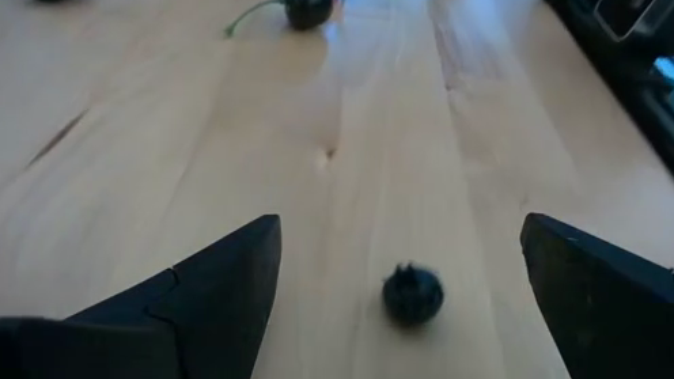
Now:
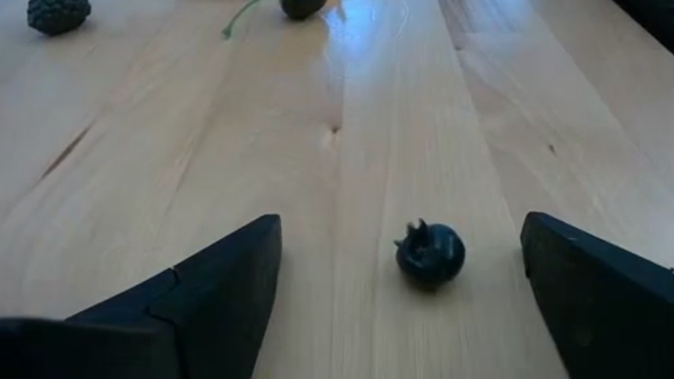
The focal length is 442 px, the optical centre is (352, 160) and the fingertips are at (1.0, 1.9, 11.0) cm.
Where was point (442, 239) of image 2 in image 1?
[425, 284]
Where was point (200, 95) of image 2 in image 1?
[199, 95]
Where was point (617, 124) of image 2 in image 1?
[581, 185]
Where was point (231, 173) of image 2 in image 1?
[227, 182]
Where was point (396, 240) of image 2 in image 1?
[382, 276]
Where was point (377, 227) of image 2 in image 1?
[364, 260]
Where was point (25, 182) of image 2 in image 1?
[16, 164]
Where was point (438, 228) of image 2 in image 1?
[423, 274]
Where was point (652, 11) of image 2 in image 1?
[622, 80]
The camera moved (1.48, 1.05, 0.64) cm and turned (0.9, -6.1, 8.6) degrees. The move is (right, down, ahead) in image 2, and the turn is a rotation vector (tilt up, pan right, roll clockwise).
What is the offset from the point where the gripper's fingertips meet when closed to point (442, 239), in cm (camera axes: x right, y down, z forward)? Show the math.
In image 1: (425, 284)
Lens distortion: small
With the camera's turn undone = (425, 284) rotated by (-0.9, 6.1, -8.6) degrees = (494, 279)
Parallax in x = 494 − 442 = 52 px
Pixels from centre = 494 − 352 = 142 px
Depth = (focal length × move right − pixels from centre × move ahead) / parallax = (442 × 1.48 − 142 × 0.64) / 52 = (654.16 − 90.88) / 52 = 563.28 / 52 = 10.8 cm
Right of the camera = (x − centre x) × depth / focal length = (442 − 352) × 10.8 / 442 = 2.2 cm
Down from the camera = (y − centre y) × depth / focal length = (239 − 160) × 10.8 / 442 = 1.9 cm
From the fingertips = (right, down, depth) − fingertips = (2.2, 1.9, 10.8) − (1.0, 1.9, 11.0) = (1.2, 0.0, -0.2) cm
Between the fingers? yes
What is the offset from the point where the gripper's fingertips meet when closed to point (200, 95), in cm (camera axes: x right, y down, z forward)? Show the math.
In image 1: (199, 95)
Lens distortion: small
With the camera's turn undone = (199, 95) rotated by (-0.9, 6.1, -8.6) degrees = (243, 123)
Parallax in x = 243 − 200 = 43 px
Pixels from centre = 243 − 352 = -109 px
Depth = (focal length × move right − pixels from centre × move ahead) / parallax = (442 × 1.48 − (-109) × 0.64) / 43 = (654.16 − (-69.76)) / 43 = 723.92 / 43 = 16.8 cm
Right of the camera = (x − centre x) × depth / focal length = (200 − 352) × 16.8 / 442 = -5.8 cm
Down from the camera = (y − centre y) × depth / focal length = (95 − 160) × 16.8 / 442 = -2.5 cm
From the fingertips = (right, down, depth) − fingertips = (-5.8, -2.5, 16.8) − (1.0, 1.9, 11.0) = (-6.8, -4.4, 5.8) cm
Between the fingers? no
